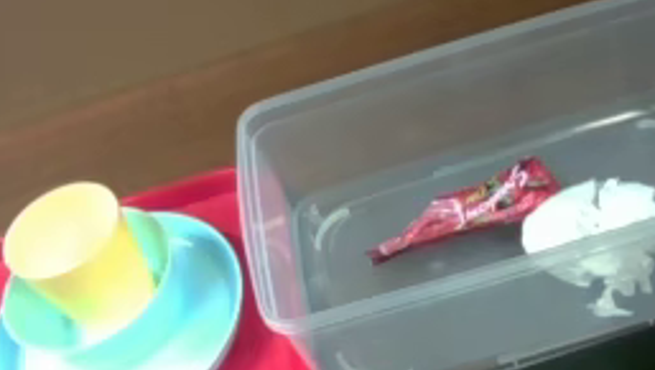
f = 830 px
* **the spot at (x=115, y=133) distance from viewpoint (m):** 0.737
* **the spot at (x=223, y=213) z-depth (m):** 0.633
* **point-to-point distance the spot at (x=544, y=70)–the spot at (x=437, y=98) (m):** 0.073
* **the spot at (x=6, y=136) range from camera (m):** 0.777
* **lens-to-spot at (x=437, y=98) distance (m):** 0.553
